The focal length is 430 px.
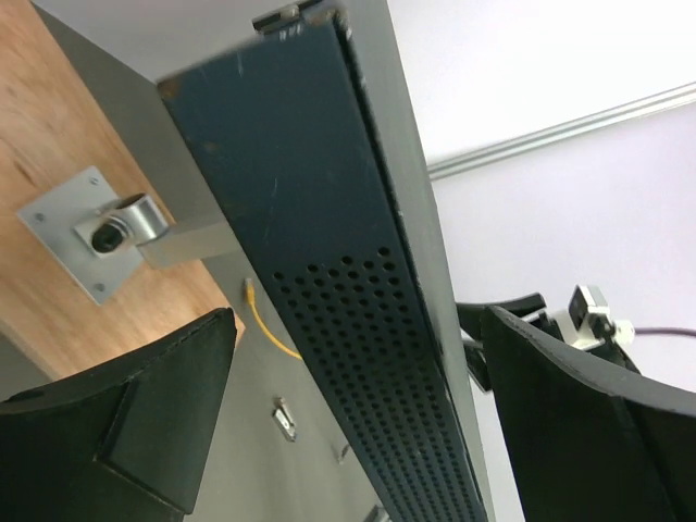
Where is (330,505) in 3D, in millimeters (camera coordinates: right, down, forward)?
(-39, 408, 707)

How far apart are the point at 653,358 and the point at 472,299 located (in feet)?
1.235

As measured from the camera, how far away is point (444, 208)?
994 millimetres

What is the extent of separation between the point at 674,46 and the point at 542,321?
0.659m

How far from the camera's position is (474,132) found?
0.927 metres

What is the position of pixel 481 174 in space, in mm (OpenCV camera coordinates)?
(295, -201, 979)

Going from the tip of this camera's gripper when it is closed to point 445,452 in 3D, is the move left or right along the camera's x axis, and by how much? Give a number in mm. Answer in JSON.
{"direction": "right", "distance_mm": 34}

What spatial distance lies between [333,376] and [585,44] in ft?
2.892

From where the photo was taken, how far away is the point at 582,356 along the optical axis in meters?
0.097

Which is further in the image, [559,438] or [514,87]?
[514,87]

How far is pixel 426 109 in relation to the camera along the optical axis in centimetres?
88.1

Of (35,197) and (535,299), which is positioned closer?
(35,197)

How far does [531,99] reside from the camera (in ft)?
2.829

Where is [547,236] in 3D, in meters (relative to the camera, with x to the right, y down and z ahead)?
(0.427, -0.055, 0.931)

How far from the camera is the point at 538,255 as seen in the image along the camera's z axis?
3.062ft

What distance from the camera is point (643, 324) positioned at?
869 mm

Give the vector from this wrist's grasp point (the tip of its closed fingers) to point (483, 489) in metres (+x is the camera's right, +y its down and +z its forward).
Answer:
(0.056, 0.081, 0.035)

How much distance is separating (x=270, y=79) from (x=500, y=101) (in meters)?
0.888

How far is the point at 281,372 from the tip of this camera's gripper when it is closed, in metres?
0.550

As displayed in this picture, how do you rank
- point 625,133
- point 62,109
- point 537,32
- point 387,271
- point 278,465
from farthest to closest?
1. point 625,133
2. point 537,32
3. point 278,465
4. point 62,109
5. point 387,271

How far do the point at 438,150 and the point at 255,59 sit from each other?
0.926 metres

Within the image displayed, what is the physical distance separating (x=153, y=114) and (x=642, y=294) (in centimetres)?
95.2

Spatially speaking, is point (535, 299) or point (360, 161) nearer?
point (360, 161)

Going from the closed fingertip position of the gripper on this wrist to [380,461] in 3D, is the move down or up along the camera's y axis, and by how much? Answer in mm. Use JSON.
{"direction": "down", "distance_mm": 59}

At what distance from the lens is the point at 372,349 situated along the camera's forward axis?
0.434ft

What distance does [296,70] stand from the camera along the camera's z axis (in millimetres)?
88

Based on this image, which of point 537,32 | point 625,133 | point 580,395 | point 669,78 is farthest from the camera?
point 625,133
